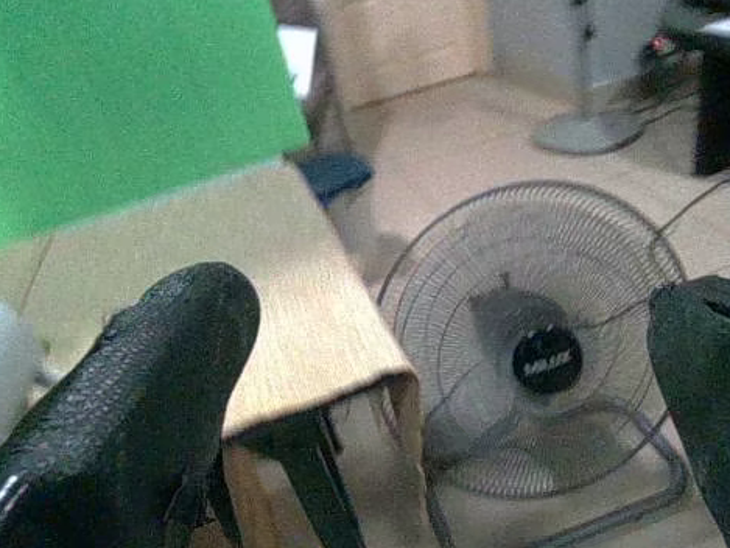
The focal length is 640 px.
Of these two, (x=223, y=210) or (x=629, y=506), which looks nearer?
(x=223, y=210)

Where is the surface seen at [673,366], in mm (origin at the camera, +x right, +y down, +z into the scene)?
(46, 14, 92)

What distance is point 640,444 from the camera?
97.5 centimetres

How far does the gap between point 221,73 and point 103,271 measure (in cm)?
19.7

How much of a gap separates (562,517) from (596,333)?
311 millimetres

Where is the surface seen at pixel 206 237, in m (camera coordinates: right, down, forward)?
(-0.123, -0.028, 0.504)

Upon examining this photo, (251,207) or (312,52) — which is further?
(312,52)

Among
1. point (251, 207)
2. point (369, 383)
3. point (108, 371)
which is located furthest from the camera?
point (251, 207)

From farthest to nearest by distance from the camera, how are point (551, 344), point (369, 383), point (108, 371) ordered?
point (551, 344) > point (369, 383) > point (108, 371)

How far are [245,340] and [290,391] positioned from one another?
9.22 inches

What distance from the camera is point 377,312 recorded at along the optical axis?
0.370m

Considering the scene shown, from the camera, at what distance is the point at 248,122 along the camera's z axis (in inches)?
22.95

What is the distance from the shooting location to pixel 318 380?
1.083 feet

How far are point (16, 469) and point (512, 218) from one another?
81.2 centimetres

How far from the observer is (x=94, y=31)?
1.696ft

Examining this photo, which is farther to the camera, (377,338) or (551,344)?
(551,344)

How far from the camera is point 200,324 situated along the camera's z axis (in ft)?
0.273

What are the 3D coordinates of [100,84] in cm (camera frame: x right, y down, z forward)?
(-21.9, -15.7, 53.6)

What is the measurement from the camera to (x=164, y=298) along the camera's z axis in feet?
0.279

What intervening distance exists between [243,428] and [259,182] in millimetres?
299

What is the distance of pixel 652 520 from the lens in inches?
35.41

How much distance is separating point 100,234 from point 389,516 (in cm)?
67.6

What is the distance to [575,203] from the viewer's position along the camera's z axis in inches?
31.82
